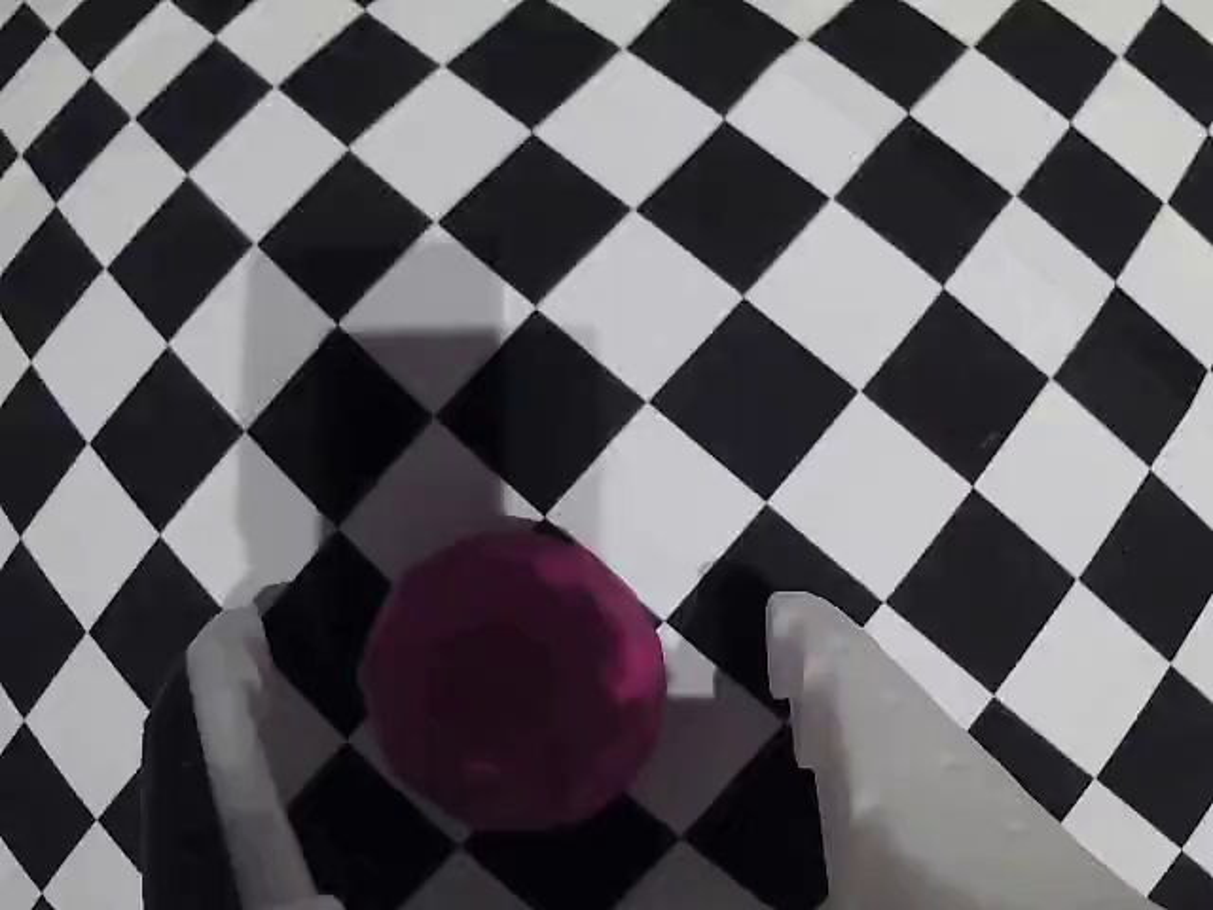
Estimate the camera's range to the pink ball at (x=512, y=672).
100mm
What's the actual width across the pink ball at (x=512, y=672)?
32mm
